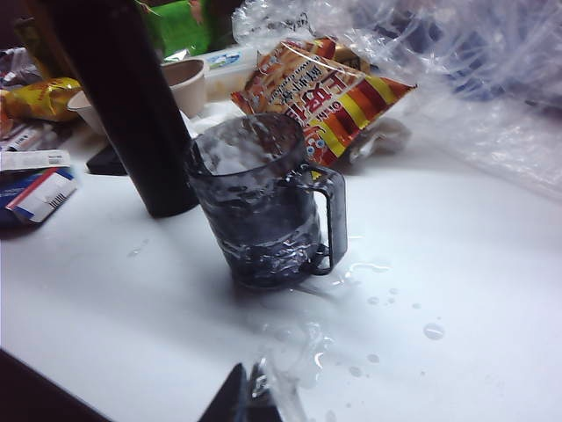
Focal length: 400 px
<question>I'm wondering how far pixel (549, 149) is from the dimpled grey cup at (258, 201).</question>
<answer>24.8 cm.</answer>
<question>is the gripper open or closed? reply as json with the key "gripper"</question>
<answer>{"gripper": "closed"}</answer>
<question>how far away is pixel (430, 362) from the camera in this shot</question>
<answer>21.2 cm.</answer>
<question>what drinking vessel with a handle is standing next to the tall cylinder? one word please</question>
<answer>mug</answer>
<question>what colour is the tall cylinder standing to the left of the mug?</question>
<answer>black</answer>
